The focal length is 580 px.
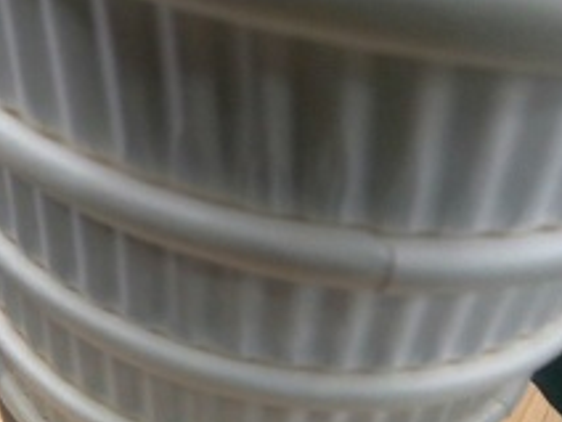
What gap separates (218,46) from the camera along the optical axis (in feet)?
0.122

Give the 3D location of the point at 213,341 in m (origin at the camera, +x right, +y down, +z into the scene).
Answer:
(-0.006, 0.012, 0.051)

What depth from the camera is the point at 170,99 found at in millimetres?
40

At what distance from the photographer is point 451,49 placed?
0.037 metres

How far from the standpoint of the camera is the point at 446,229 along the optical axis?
4.6 centimetres

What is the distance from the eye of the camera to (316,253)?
0.146ft

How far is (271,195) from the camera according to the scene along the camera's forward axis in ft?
0.142

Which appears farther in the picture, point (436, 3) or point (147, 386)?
point (147, 386)

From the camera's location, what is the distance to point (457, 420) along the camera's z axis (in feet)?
0.216

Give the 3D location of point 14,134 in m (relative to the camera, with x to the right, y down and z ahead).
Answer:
(-0.022, -0.006, 0.044)

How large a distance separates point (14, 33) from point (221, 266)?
0.024 m

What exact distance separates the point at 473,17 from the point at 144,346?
3.7 cm

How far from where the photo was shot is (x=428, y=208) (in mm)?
45

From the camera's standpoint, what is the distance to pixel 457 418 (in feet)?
0.215

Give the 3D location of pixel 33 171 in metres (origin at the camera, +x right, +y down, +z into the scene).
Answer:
(-0.020, -0.003, 0.044)

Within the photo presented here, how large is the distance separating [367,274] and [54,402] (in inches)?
1.53

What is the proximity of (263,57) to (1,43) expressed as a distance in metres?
0.020
